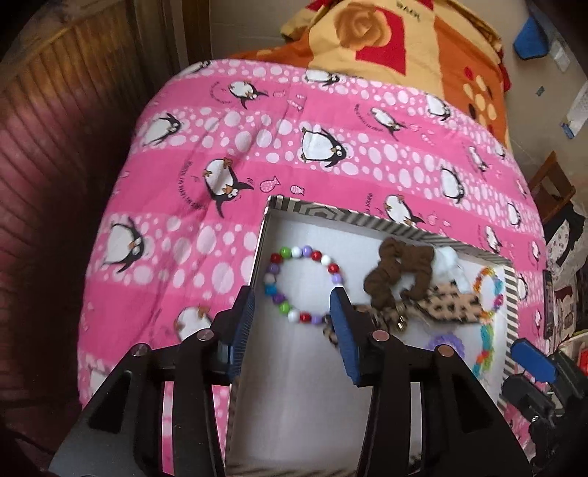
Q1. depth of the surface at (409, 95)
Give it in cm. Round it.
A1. 26 centimetres

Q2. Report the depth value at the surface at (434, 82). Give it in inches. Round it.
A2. 10 inches

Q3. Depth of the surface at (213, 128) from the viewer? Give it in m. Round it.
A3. 0.21 metres

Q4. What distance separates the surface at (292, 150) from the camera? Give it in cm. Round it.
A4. 23 centimetres

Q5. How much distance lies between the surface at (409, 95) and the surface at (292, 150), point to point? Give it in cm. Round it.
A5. 22 centimetres

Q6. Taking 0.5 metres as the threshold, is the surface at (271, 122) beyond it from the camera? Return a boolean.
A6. False

